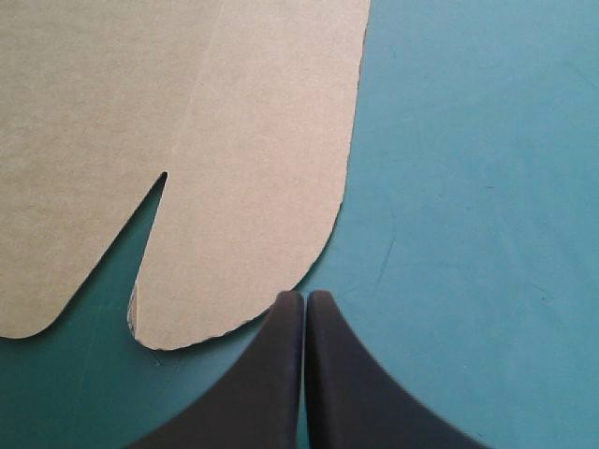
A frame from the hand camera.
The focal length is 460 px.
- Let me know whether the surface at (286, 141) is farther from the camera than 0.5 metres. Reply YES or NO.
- NO.
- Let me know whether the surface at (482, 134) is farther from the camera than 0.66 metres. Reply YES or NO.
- NO.
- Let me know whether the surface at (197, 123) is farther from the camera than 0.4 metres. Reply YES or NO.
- NO.
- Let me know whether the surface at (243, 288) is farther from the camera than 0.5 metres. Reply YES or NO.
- NO.
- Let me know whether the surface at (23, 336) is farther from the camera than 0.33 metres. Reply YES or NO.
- NO.
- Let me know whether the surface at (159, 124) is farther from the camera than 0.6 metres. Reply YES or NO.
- NO.
